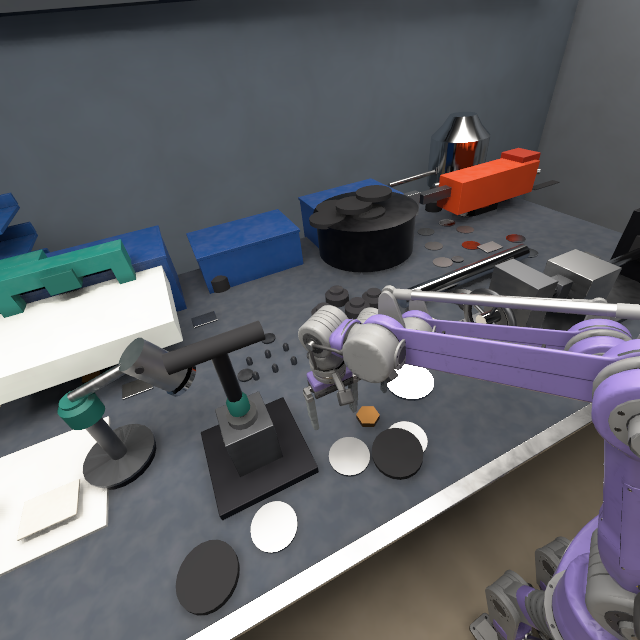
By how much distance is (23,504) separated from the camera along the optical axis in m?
0.91

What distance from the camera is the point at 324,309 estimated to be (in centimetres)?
59.2

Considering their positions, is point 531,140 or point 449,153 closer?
point 449,153

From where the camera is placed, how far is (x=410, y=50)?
7.456 ft

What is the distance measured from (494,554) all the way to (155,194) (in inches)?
97.91

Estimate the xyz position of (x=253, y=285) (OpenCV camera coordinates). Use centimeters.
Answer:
(-31.5, -16.3, 165.4)

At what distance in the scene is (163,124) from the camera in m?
1.93

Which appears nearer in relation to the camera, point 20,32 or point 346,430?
point 346,430

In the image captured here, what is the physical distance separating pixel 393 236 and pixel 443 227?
21.60 inches

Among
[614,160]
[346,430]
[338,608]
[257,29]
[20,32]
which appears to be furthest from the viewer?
[614,160]

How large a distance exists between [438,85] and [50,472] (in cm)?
303.6

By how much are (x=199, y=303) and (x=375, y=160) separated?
1781mm

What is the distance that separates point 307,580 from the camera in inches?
28.49

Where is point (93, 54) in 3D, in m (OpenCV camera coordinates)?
(-1.081, -1.267, 1.665)

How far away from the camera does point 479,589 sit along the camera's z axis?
1.31 meters

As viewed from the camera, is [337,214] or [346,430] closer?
[346,430]

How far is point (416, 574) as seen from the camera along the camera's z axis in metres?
1.36

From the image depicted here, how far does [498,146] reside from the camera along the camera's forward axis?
9.892 feet

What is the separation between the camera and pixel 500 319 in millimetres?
1098

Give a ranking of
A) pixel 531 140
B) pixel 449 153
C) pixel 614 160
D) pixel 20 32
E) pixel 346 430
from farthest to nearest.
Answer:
pixel 531 140 > pixel 614 160 > pixel 449 153 > pixel 20 32 > pixel 346 430

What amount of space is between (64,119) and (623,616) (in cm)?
252.6

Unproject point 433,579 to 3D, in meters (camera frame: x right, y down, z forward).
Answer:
(0.438, 1.001, 1.347)

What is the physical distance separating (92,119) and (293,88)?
1.12m
